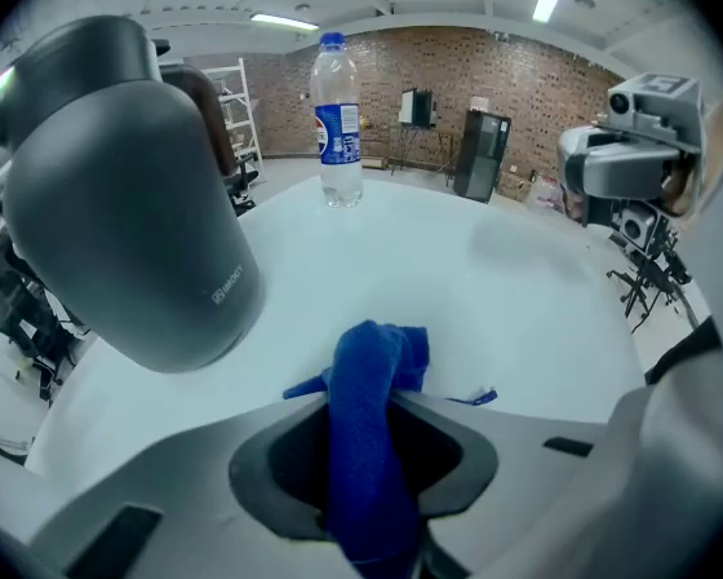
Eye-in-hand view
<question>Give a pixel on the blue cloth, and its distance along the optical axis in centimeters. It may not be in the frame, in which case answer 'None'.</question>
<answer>[371, 462], 6.6 centimetres</answer>
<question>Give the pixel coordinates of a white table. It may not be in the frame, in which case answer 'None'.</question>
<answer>[505, 313]</answer>
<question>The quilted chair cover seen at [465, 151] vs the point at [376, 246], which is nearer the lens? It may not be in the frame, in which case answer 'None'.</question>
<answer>None</answer>
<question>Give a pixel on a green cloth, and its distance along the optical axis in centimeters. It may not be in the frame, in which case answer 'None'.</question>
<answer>None</answer>
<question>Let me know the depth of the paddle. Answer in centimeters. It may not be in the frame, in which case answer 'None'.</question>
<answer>None</answer>
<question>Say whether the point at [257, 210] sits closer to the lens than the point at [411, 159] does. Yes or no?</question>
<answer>Yes.</answer>
